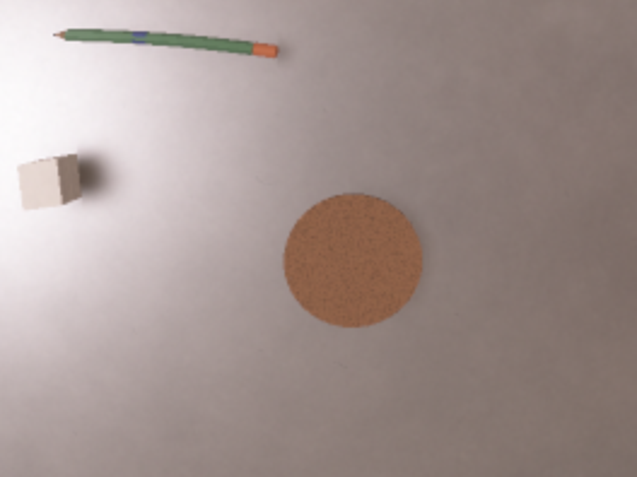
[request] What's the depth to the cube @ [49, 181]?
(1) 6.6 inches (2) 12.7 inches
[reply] (2) 12.7 inches
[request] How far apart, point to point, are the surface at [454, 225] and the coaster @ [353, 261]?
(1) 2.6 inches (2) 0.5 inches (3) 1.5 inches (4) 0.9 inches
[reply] (1) 2.6 inches
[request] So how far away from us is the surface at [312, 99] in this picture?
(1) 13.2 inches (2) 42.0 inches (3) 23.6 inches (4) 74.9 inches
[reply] (1) 13.2 inches
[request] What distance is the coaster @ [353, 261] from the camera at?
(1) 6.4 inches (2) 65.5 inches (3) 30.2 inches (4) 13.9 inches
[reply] (4) 13.9 inches
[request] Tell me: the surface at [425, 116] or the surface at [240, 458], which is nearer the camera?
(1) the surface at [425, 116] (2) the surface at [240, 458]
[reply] (1) the surface at [425, 116]
